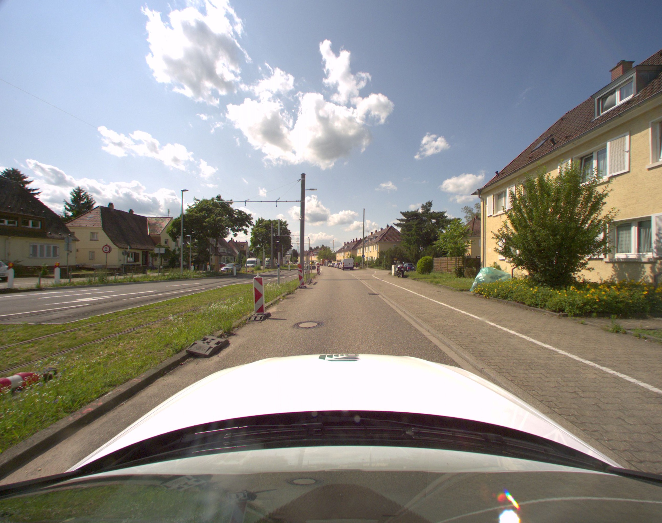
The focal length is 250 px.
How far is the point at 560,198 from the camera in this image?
7.40 m

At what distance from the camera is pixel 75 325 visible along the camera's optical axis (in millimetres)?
6690

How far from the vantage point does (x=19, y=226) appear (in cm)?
2359

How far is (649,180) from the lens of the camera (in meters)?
7.81

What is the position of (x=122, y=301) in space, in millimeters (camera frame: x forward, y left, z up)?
(10682, 9196, -1789)

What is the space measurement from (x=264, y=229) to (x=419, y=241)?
115 ft

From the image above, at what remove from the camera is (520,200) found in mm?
8259

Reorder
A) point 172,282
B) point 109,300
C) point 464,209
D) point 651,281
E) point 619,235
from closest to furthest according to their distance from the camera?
1. point 651,281
2. point 619,235
3. point 109,300
4. point 172,282
5. point 464,209

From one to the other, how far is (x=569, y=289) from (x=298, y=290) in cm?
1134

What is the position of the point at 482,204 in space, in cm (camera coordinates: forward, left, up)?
(1751, -1035, 386)

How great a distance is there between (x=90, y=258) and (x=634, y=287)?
48.9 metres

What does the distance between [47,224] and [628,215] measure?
146ft

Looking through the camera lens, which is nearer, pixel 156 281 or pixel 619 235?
pixel 619 235

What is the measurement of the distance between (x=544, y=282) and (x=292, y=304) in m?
8.77

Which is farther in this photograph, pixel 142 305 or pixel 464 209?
pixel 464 209

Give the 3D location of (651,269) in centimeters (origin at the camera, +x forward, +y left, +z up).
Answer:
(776, -991, -30)

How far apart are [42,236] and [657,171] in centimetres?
4302

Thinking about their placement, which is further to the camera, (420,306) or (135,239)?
(135,239)

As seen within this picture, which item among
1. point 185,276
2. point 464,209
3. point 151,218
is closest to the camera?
point 185,276

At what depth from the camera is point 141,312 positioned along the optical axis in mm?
8323

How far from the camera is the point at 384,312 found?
7.48 meters

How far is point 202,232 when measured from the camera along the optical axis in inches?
1244

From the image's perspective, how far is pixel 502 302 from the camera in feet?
28.4
